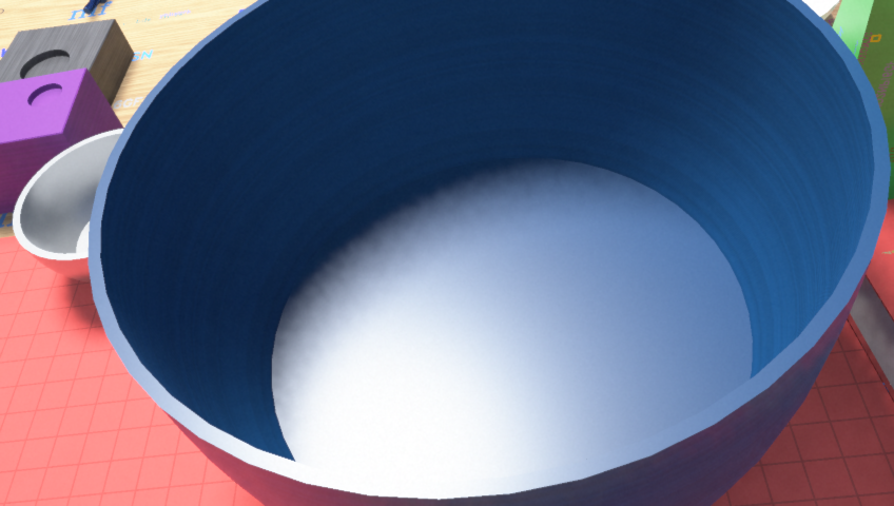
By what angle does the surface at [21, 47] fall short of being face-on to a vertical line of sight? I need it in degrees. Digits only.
0
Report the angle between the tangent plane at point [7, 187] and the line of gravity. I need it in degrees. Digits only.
0
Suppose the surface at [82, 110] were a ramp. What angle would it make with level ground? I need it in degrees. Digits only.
90
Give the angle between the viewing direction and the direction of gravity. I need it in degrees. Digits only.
40
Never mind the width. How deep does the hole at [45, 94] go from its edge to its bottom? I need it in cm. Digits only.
0.4
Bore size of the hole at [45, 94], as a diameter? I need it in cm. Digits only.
1.9
